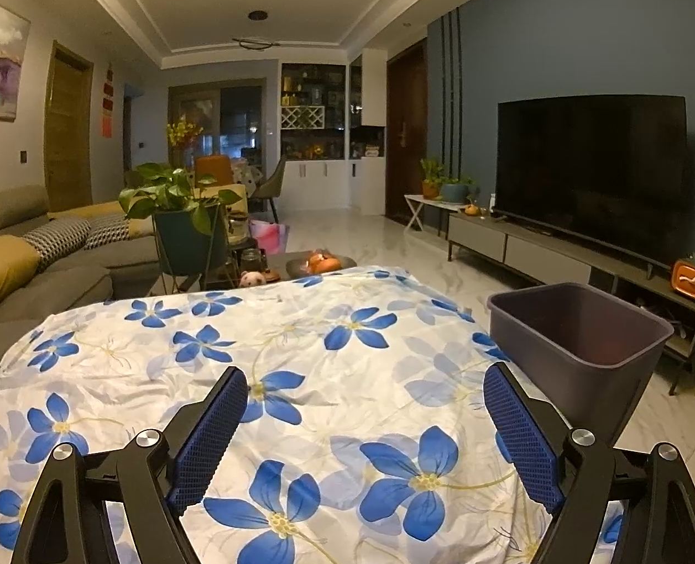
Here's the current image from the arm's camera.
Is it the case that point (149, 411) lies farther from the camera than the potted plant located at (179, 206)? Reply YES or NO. NO.
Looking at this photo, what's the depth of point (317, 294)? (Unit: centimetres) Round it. 51
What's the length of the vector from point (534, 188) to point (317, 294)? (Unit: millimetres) 1929
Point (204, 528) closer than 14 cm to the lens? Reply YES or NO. NO.
